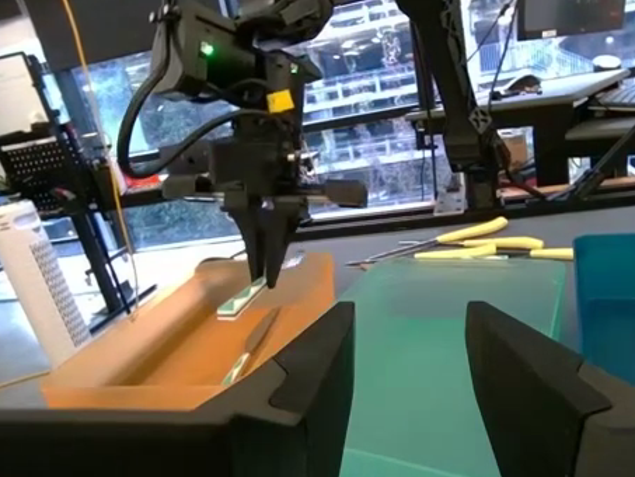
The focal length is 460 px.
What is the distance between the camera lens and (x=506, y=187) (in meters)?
0.770

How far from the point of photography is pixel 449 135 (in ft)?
2.221

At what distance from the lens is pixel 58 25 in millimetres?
3382

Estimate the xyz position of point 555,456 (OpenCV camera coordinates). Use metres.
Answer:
(0.035, 0.032, 0.062)

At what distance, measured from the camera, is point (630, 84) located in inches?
47.11

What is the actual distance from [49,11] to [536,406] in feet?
13.509

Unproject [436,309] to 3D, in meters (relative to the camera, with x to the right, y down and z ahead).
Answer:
(0.126, 0.075, 0.467)

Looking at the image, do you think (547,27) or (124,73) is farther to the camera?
(124,73)

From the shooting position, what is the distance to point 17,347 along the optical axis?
10.232 ft

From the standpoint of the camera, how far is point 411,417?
338 mm

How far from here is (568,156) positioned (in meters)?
0.984

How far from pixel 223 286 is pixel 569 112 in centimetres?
85.5

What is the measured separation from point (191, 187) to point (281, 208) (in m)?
0.082

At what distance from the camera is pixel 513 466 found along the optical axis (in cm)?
7.6

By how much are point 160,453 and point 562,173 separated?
1160 mm

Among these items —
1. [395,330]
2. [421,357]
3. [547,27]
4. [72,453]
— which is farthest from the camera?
[547,27]

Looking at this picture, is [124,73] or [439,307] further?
[124,73]

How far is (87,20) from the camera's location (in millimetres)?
3340

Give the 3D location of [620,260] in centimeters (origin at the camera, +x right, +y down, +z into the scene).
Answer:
(29.2, 2.1, 40.7)

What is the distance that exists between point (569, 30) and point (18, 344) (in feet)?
11.599

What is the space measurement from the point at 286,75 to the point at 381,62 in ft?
9.431

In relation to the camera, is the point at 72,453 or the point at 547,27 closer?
the point at 72,453

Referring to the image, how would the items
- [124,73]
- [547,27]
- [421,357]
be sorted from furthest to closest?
[124,73] > [547,27] > [421,357]
